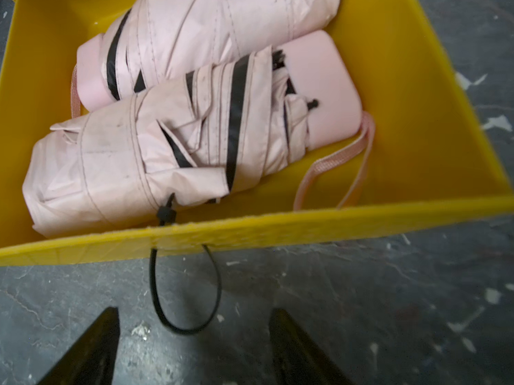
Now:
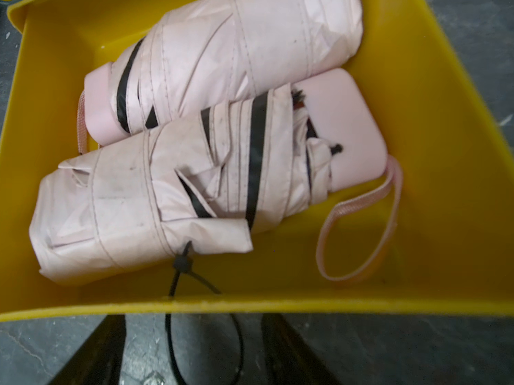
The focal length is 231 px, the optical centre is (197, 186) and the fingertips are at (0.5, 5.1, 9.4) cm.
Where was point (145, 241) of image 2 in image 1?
[131, 192]
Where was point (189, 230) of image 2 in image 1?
[172, 180]
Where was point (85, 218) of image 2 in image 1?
[74, 172]
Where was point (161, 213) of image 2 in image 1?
[146, 166]
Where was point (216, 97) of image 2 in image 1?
[201, 61]
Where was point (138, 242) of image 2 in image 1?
[124, 194]
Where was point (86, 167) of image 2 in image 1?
[77, 127]
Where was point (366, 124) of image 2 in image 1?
[343, 82]
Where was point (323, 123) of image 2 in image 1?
[302, 81]
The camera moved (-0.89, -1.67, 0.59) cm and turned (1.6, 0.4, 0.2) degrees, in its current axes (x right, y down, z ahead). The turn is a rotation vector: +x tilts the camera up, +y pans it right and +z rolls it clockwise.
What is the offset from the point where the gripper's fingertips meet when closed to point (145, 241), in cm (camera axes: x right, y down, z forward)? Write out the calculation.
In image 1: (131, 192)
Lens distortion: small
Without the rotation = (131, 192) rotated by (-1.6, -0.4, -0.2) degrees = (129, 199)
Shift in y = 199 - 241 = -42 px
Pixels from centre = 199 - 186 = 13 px
Depth = (focal length * move down - pixels from centre * move ahead) / shift = (231 * (-1.67) - 13 * 0.59) / (-42) = (-385.77 - 7.67) / (-42) = -393.44 / (-42) = 9.4 cm
Right of the camera = (x - centre x) * depth / focal length = (145 - 197) * 9.4 / 231 = -2.1 cm
Down from the camera = (y - centre y) * depth / focal length = (241 - 186) * 9.4 / 231 = 2.2 cm
Offset = (right, down, depth) - fingertips = (-2.1, 2.2, 9.4) - (0.5, 5.1, 9.4) = (-2.6, -2.9, 0.0) cm
Between the fingers? no
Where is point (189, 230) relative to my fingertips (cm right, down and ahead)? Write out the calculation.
In image 1: (172, 180)
Lens distortion: small
Without the rotation = (172, 180) rotated by (-1.6, -0.4, -0.2) degrees = (170, 187)
Shift in y = 187 - 230 = -43 px
Pixels from centre = 187 - 186 = 1 px
Depth = (focal length * move down - pixels from centre * move ahead) / shift = (231 * (-1.67) - 1 * 0.59) / (-43) = (-385.77 - 0.59) / (-43) = -386.36 / (-43) = 9.0 cm
Right of the camera = (x - centre x) * depth / focal length = (189 - 197) * 9.0 / 231 = -0.3 cm
Down from the camera = (y - centre y) * depth / focal length = (230 - 186) * 9.0 / 231 = 1.7 cm
Offset = (right, down, depth) - fingertips = (-0.3, 1.7, 9.0) - (0.5, 5.1, 9.4) = (-0.8, -3.4, -0.4) cm
Between the fingers? no
